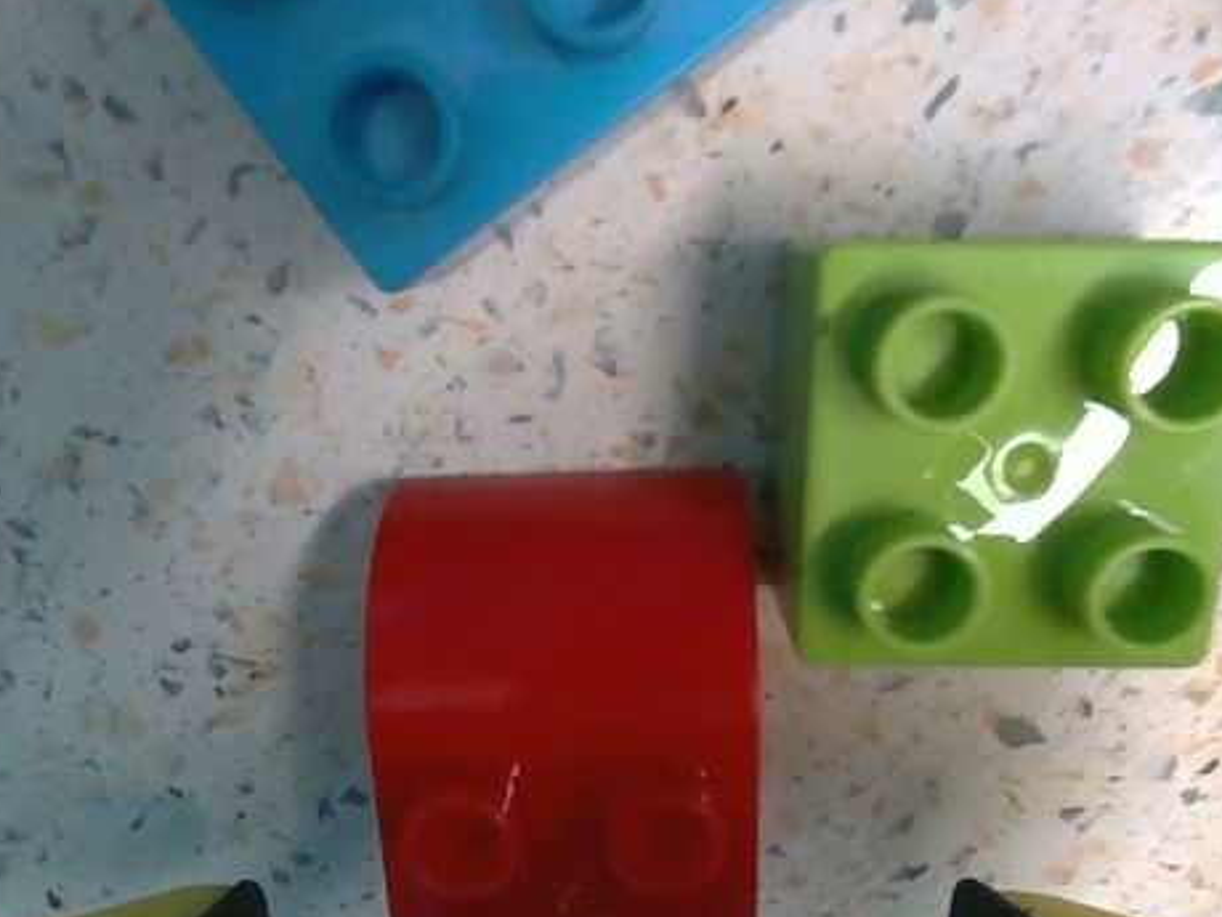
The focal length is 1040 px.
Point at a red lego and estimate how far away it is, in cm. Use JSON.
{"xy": [561, 753], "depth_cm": 8.2}
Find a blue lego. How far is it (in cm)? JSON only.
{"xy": [476, 59], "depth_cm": 6.7}
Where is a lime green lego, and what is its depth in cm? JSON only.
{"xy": [1029, 450], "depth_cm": 7.5}
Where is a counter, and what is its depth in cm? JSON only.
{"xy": [11, 594], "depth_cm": 10.1}
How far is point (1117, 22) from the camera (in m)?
0.082
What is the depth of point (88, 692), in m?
0.104
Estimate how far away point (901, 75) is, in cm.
8.4
